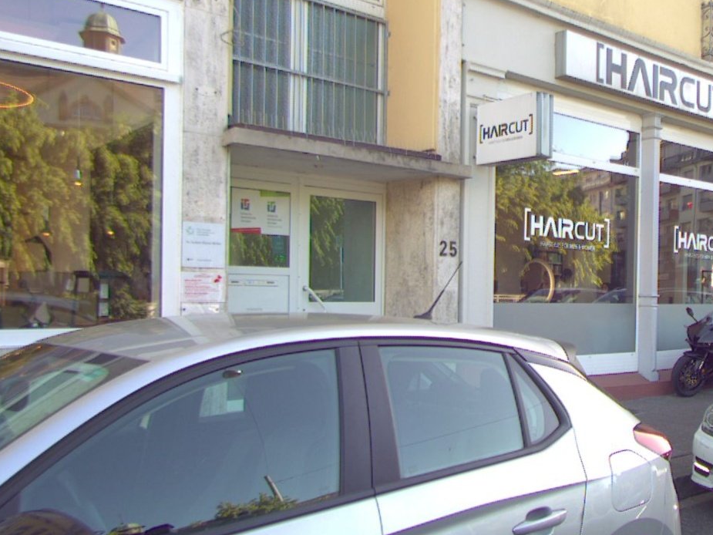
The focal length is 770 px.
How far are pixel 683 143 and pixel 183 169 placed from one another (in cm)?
868

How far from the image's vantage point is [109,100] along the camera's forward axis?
8.34 m

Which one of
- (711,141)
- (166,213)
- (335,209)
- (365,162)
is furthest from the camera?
(711,141)

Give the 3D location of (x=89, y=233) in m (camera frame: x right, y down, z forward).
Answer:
(-2.86, -0.34, 8.90)

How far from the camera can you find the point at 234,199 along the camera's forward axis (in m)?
7.53

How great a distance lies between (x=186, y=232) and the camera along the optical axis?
6402mm

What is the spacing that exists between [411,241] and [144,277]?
2601mm

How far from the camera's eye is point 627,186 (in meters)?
9.81

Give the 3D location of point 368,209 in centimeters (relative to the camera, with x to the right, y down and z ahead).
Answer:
(15, -63, 880)

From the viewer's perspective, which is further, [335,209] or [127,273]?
[335,209]

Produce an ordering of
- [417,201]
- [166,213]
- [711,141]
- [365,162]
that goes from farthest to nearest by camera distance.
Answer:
[711,141]
[417,201]
[365,162]
[166,213]

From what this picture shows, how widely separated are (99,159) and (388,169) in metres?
3.12

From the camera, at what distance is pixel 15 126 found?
1208 centimetres

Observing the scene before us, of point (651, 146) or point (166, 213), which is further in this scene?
point (651, 146)

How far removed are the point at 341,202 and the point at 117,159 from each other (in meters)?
2.48

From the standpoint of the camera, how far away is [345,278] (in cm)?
916

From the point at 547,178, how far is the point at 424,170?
8.70m

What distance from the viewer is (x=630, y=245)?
9.82 m

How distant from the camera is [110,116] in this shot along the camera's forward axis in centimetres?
819

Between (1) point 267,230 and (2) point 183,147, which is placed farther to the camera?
(1) point 267,230

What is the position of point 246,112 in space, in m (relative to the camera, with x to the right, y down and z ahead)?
(-1.00, -1.40, 7.52)

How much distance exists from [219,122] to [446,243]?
250 cm

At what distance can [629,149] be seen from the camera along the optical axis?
958 cm
